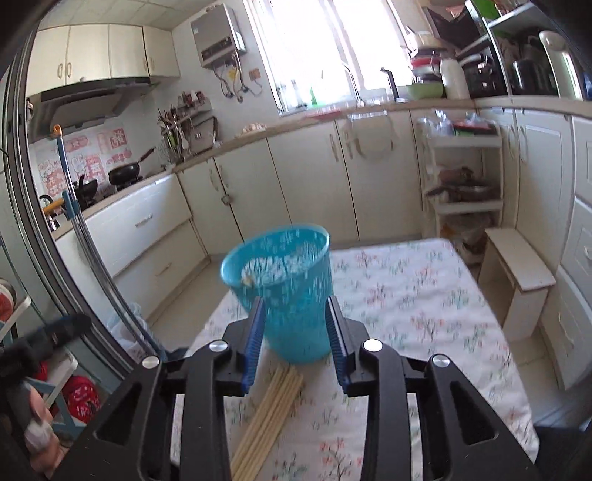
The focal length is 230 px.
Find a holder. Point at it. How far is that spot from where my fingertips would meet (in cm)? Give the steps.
Where the fingertips would meet: at (298, 310), depth ≈ 12.9 cm
Holder: at (285, 292), depth ≈ 21.9 cm
Forward = object depth − fingertip depth = 21.9 − 12.9 = 9.0 cm
Right of the fingertips ≈ -1.1 cm
Down from the fingertips ≈ 0.7 cm
Distance = √(forward² + right² + down²) = √(9.0² + (-1.1)² + 0.7²) = 9.1 cm
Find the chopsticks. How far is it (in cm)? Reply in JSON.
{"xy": [266, 418], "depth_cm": 21.8}
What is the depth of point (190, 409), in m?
0.046
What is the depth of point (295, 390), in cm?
25.3
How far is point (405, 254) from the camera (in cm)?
44.0
